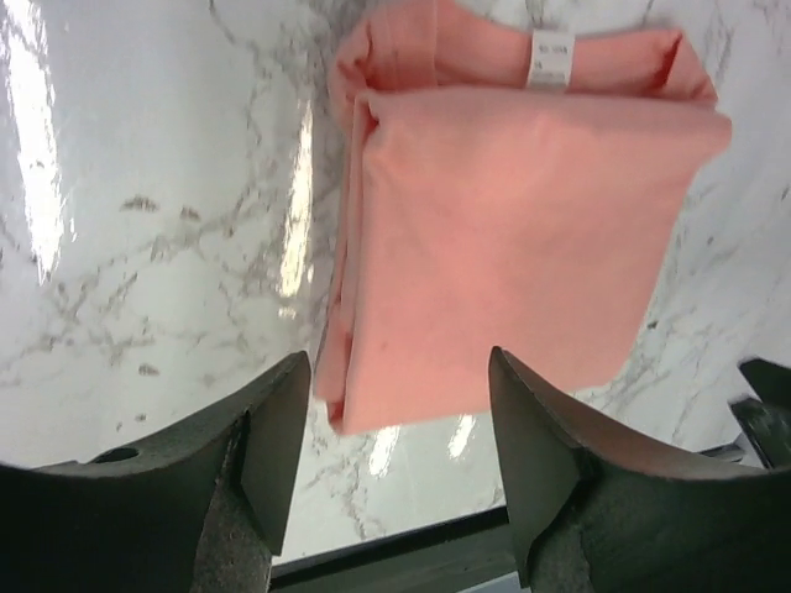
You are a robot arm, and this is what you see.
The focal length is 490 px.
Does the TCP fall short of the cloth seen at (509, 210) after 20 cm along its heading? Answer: no
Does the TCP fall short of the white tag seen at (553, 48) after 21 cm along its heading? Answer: no
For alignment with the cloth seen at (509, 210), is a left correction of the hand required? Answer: no
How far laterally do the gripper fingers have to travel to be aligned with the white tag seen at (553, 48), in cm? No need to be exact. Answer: right: 8 cm
